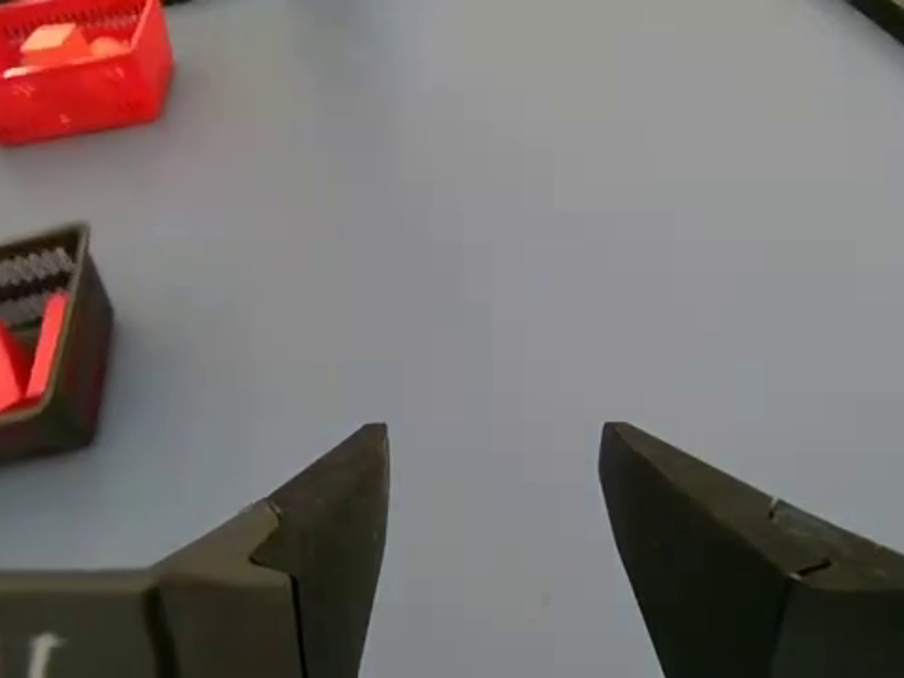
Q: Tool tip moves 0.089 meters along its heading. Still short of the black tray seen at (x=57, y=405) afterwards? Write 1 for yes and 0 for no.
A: 1
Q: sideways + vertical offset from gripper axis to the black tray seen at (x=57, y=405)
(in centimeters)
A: Left: 16.8 centimeters, down: 5.8 centimeters
